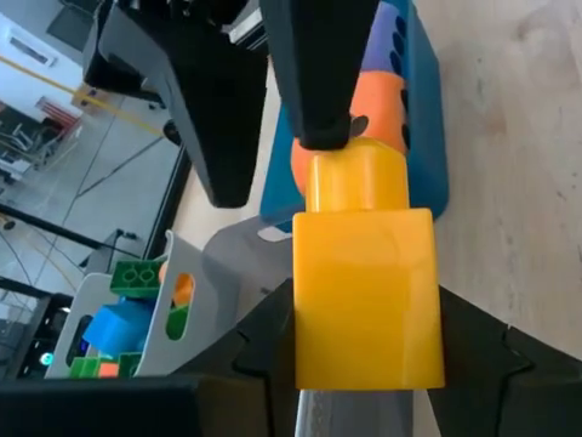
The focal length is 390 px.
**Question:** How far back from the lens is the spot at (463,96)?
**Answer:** Around 29.1 centimetres.

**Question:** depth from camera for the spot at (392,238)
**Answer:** Around 8.5 centimetres.

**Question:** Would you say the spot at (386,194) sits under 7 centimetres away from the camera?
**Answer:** No.

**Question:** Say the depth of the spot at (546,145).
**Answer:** Around 22.8 centimetres.

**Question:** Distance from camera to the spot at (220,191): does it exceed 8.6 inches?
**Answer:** No.

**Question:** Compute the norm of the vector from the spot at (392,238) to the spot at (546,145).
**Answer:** Around 20.2 centimetres.

